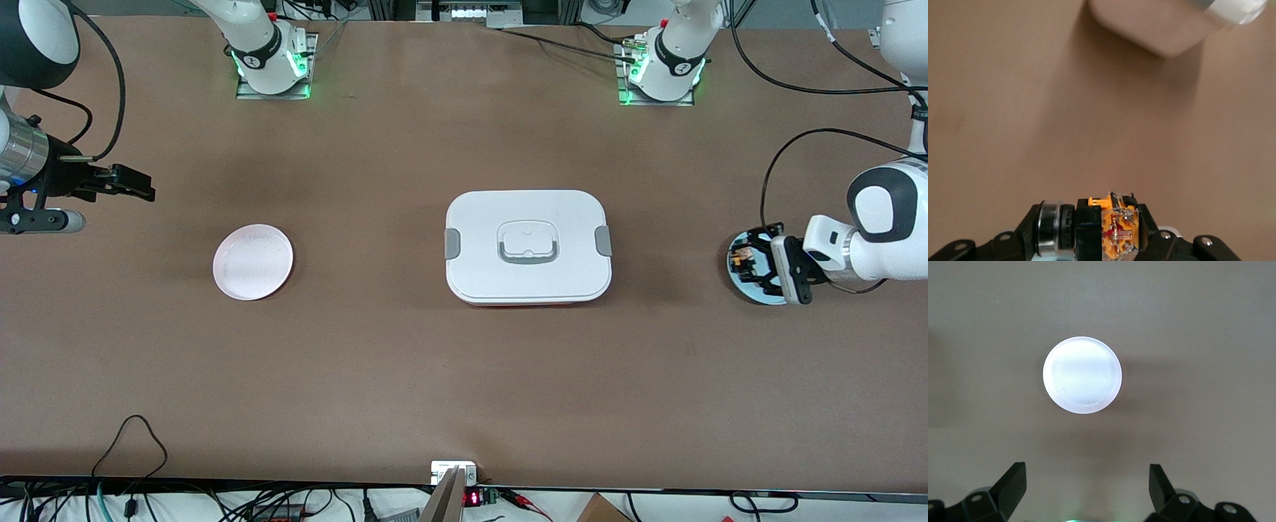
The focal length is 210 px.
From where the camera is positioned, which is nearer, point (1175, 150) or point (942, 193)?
point (942, 193)

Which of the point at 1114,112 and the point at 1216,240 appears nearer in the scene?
the point at 1216,240

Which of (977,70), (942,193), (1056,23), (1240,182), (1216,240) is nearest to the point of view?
(1216,240)

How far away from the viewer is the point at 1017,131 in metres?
0.277

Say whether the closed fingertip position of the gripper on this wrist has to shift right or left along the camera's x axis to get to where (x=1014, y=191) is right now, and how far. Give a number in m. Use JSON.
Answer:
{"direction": "left", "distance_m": 0.101}

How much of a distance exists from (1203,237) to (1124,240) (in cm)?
4.7

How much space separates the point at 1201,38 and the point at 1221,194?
0.271 m

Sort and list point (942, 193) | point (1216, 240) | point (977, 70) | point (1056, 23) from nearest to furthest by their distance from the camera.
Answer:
point (1216, 240), point (942, 193), point (977, 70), point (1056, 23)

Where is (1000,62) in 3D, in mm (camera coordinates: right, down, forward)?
(-141, -96, 286)

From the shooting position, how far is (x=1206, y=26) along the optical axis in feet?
0.914

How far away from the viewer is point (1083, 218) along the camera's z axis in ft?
0.424

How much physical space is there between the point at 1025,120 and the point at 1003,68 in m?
0.079

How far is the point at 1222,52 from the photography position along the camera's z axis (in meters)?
0.462

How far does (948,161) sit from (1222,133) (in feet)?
1.470

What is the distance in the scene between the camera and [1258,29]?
531mm

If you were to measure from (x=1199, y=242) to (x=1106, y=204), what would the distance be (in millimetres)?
60

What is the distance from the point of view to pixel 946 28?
0.271 metres

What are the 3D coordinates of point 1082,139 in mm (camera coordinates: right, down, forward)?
(-31, 9, 307)

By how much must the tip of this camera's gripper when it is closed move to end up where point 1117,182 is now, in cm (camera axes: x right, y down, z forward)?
(3.1, 1.0, 14.8)

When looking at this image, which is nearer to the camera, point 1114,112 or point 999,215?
point 999,215

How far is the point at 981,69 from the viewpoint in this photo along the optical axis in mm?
276

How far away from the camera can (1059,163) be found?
0.945 feet

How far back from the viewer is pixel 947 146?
0.805ft

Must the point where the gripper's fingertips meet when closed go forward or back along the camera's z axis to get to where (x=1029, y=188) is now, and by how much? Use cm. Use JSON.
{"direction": "forward", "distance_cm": 10.4}

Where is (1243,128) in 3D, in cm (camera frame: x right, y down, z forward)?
(29.3, -1.0, 43.8)

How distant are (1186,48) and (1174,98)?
0.085 m

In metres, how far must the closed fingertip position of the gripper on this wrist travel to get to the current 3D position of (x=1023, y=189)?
0.136
